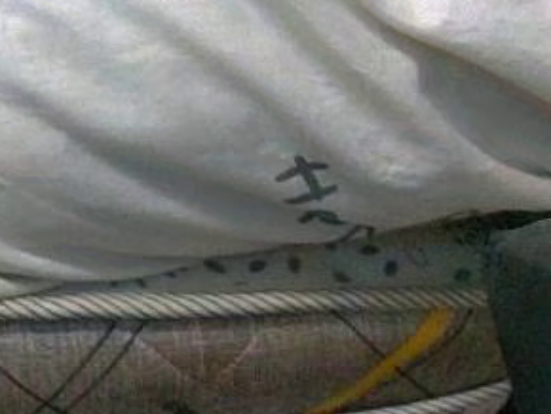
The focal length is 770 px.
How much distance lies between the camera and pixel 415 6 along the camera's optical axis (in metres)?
0.221

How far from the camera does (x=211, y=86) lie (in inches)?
8.97

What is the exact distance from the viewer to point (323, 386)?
1.057ft

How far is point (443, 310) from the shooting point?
32.4cm

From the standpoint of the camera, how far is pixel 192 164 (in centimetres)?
23.9

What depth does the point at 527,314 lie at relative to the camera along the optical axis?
0.097 m

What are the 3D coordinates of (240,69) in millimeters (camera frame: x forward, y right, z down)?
(227, -11, -40)

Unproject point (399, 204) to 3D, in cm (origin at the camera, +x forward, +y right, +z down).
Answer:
(25.3, 3.9, -0.1)

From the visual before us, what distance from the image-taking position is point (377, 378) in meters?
0.331

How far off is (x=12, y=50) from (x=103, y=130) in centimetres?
3.6

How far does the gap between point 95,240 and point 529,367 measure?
7.25 inches

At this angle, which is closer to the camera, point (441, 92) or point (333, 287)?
point (441, 92)

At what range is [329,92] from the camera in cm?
23.0

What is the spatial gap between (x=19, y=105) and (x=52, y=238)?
49 millimetres

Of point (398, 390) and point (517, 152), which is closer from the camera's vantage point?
point (517, 152)

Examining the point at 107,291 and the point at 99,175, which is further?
the point at 107,291

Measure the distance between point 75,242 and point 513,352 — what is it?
7.21 inches

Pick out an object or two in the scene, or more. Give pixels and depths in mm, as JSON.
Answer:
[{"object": "pillow", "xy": [249, 6], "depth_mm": 222}]
